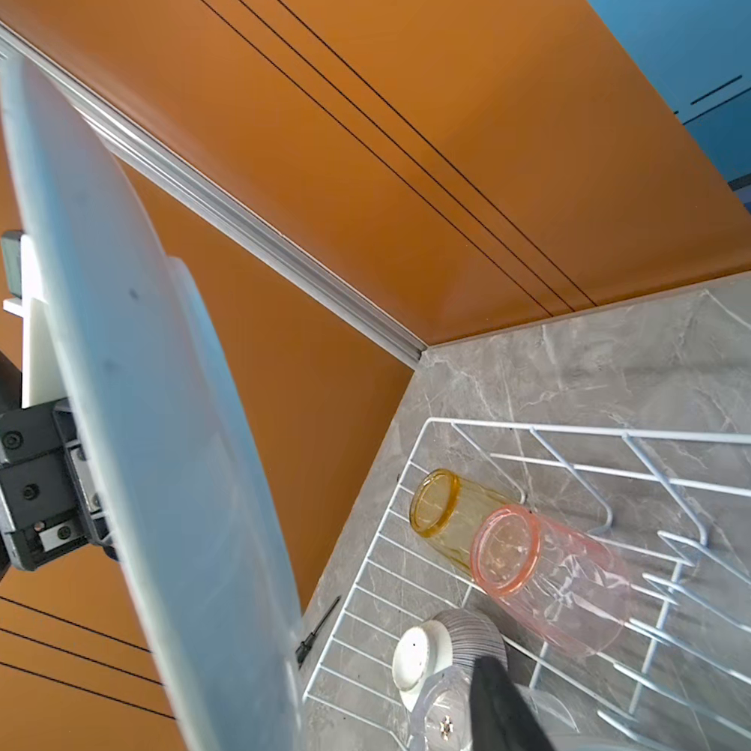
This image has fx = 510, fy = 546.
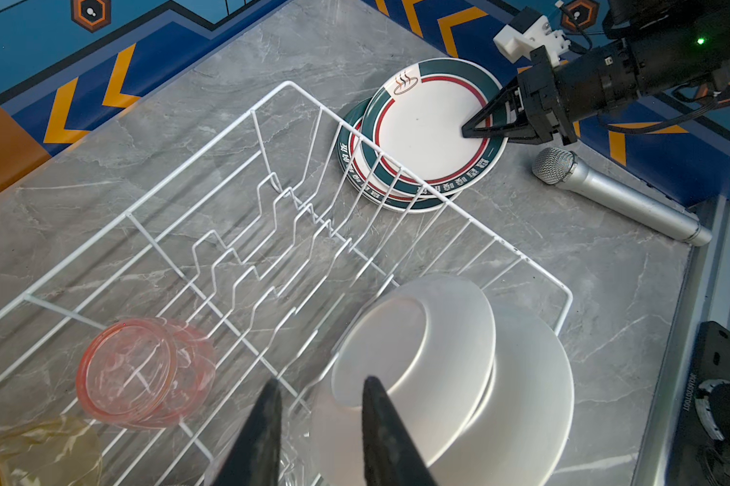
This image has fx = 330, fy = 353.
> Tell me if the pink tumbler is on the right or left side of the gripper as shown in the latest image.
left
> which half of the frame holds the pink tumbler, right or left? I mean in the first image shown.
right
